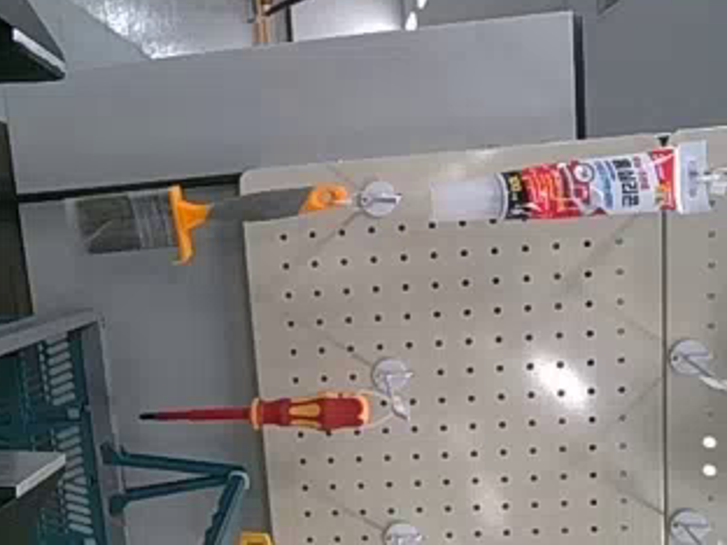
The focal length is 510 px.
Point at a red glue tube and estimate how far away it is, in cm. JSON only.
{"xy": [651, 180], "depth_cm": 36.9}
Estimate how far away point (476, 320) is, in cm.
49.1
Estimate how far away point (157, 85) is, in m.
0.526
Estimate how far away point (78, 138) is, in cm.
53.9
